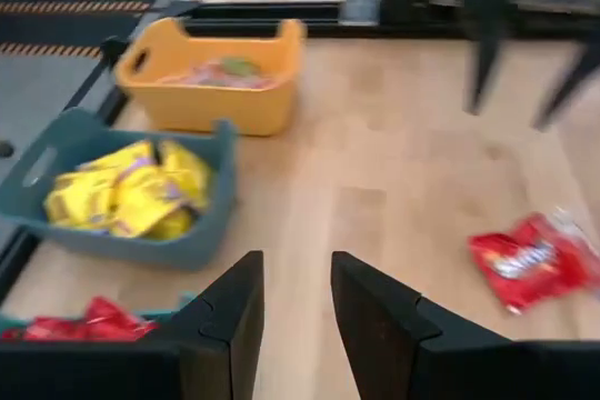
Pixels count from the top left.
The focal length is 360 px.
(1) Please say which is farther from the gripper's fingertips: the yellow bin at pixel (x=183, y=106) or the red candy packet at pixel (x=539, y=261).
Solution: yellow bin
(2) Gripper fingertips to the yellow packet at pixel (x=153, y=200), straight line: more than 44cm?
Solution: no
